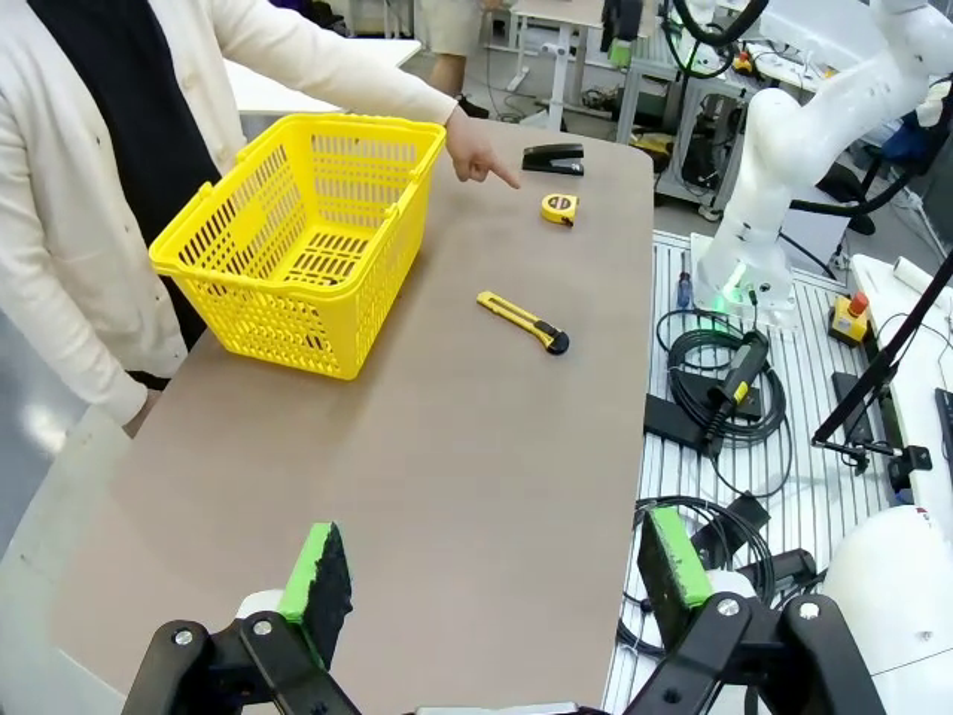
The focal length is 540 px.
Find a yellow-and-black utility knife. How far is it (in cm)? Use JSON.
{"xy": [521, 319], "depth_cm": 71.1}
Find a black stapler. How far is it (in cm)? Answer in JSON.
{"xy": [551, 158], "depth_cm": 95.7}
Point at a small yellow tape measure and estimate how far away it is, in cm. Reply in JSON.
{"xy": [559, 209], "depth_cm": 85.7}
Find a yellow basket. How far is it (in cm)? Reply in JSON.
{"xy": [300, 240], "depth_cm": 79.4}
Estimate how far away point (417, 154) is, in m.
0.71
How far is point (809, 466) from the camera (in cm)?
74.9
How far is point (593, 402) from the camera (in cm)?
64.4
